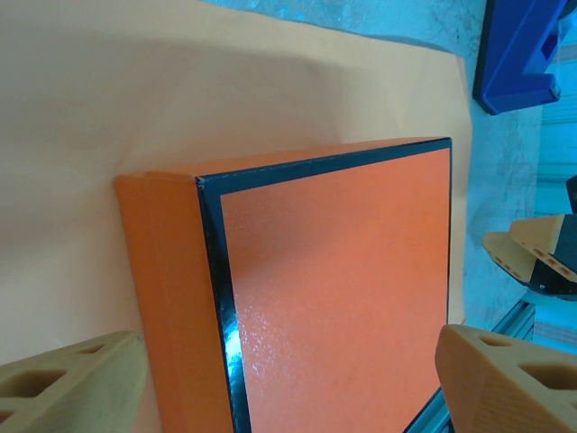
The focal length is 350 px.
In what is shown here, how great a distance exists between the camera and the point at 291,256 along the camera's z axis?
110 millimetres

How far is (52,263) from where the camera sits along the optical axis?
5.01 inches

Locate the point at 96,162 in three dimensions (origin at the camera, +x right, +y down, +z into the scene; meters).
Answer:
(-0.072, -0.020, 0.134)

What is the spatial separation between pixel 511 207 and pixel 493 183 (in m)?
0.102

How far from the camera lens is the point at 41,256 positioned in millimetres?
125

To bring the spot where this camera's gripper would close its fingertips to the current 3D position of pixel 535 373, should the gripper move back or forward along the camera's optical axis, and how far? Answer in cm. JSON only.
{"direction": "back", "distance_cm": 2.3}

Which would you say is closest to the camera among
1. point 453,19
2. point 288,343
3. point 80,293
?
point 288,343

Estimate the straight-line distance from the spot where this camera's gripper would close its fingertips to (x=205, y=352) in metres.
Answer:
0.029

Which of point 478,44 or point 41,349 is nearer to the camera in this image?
point 41,349

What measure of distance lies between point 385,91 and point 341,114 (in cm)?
5.6

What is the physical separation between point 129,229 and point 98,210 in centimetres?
1.3

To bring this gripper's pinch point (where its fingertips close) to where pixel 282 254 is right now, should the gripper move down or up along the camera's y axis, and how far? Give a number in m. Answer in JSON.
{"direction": "up", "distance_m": 0.022}

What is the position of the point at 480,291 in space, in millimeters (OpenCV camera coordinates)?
(257, 102, 459)

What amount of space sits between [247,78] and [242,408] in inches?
5.74

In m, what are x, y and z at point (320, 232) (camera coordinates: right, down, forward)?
(0.012, 0.006, 0.118)

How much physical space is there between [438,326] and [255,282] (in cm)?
13.7

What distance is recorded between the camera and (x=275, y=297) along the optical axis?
0.107 metres

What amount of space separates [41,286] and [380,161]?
0.135 meters

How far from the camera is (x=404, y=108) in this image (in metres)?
0.281

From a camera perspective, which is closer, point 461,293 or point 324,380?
point 324,380

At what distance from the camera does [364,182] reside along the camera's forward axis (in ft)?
0.432

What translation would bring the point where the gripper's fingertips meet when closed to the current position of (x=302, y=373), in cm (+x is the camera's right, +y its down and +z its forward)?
(0.5, 2.0, 2.5)

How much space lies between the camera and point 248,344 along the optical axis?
0.336 ft

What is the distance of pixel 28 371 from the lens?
7.1 centimetres

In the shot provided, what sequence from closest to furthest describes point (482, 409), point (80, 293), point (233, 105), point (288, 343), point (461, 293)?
point (482, 409)
point (288, 343)
point (80, 293)
point (233, 105)
point (461, 293)

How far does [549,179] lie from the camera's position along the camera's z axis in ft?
2.109
